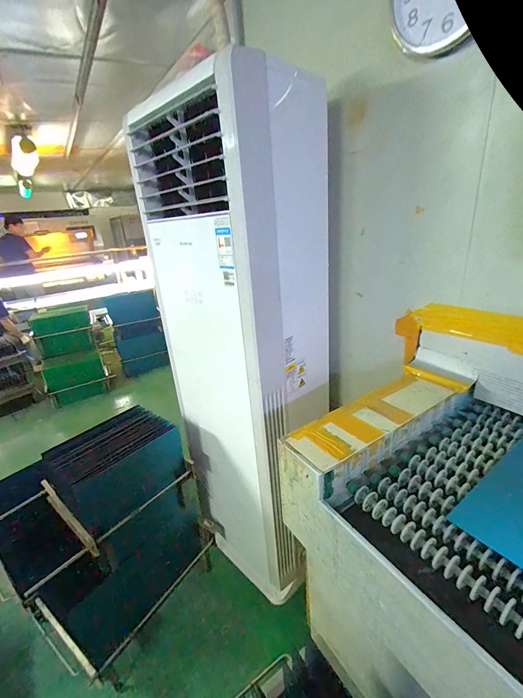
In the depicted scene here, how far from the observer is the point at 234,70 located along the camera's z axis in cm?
72.9

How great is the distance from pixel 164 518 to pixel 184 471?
0.32 m

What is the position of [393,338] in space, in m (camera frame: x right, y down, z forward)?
(0.458, -0.038, 1.121)

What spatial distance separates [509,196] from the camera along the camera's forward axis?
29.47 inches

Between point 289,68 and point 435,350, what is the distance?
1.01 meters

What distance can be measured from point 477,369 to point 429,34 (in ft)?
2.81

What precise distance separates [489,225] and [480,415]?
1.647ft

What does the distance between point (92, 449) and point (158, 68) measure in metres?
2.32

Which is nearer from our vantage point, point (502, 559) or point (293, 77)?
point (502, 559)

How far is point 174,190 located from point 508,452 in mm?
1189

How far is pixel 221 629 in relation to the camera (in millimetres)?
1381

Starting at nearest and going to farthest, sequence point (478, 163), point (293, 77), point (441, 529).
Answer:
1. point (441, 529)
2. point (478, 163)
3. point (293, 77)

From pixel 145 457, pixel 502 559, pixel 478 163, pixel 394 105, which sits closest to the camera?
pixel 502 559

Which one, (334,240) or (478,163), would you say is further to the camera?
(334,240)

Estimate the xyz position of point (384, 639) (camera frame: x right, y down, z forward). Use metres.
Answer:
(0.228, 0.537, 0.599)

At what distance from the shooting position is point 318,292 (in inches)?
46.95

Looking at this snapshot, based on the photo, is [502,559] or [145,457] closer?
[502,559]

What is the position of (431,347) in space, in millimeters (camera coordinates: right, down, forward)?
(534, -4, 1016)

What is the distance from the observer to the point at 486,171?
788 mm

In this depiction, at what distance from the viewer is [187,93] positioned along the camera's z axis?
0.86m

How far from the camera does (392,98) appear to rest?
3.034 ft

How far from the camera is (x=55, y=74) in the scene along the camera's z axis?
203.8 centimetres

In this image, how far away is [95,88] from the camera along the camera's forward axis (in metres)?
2.08
